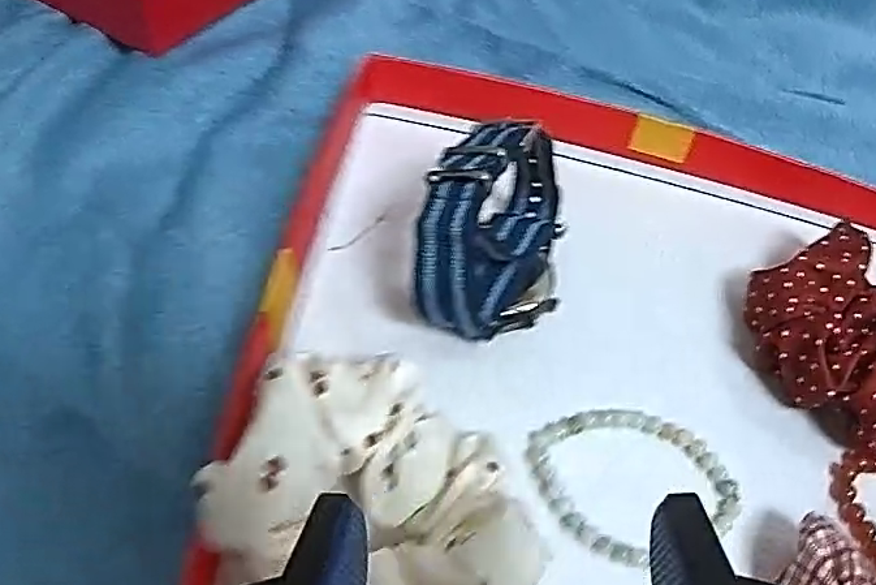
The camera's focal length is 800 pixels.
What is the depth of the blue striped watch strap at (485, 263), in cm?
25.1
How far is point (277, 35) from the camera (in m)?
0.334
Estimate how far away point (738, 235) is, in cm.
32.2
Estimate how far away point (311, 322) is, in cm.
25.0
